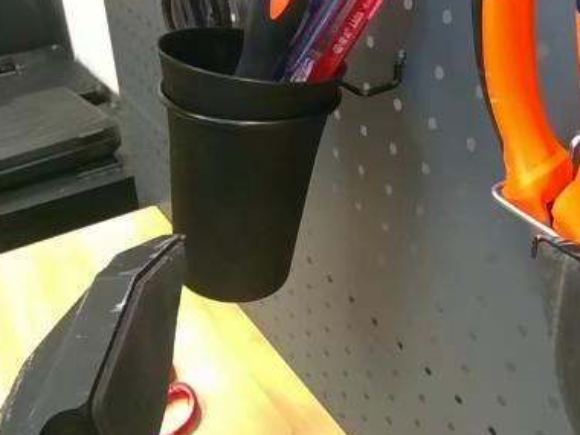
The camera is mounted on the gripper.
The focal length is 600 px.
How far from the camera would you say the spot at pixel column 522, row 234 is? Depth: 24.6 cm.
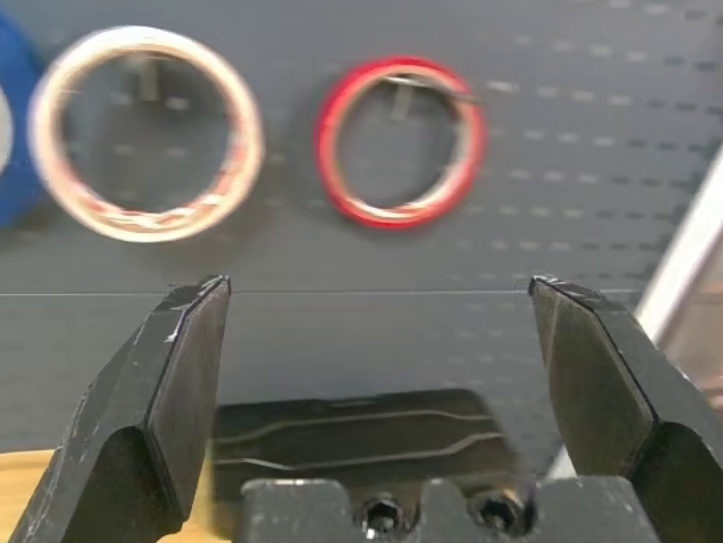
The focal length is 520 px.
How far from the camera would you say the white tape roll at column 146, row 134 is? Depth: 24.2 cm.
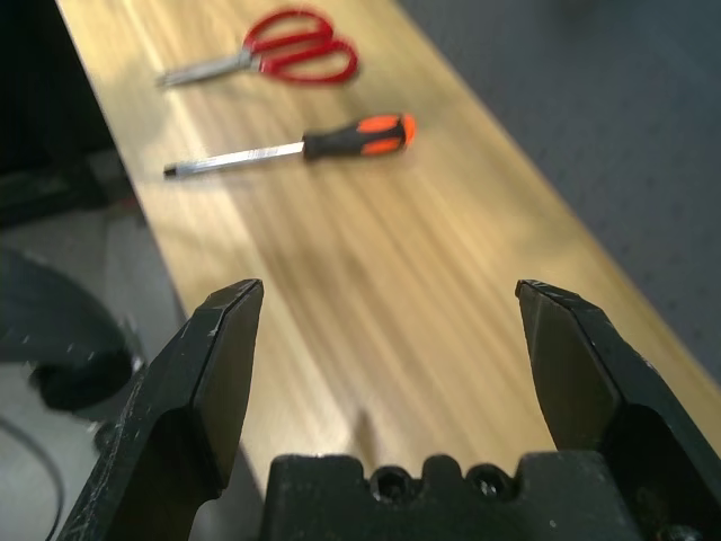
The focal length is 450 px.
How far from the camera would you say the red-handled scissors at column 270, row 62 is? Depth: 36.0 cm.
